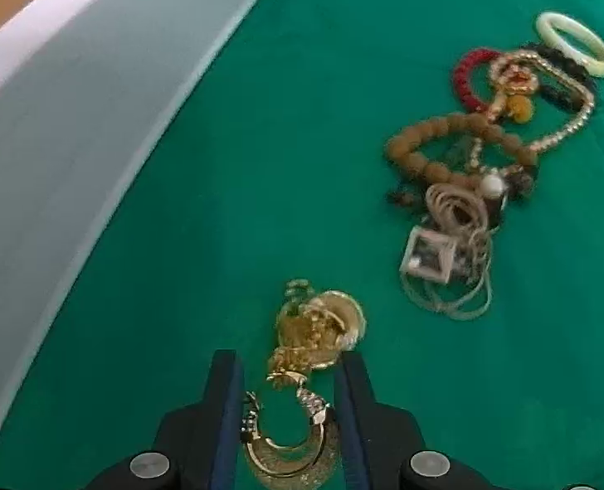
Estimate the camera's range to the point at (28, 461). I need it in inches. I'd say 5.3in.
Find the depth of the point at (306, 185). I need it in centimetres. 22.1cm.
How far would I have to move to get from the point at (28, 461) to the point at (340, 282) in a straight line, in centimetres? That's roughly 13.0cm.
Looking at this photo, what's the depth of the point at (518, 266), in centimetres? Maybe 22.2cm.
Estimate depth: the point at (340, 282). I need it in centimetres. Close to 19.7cm.
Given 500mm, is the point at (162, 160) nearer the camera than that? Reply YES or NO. YES
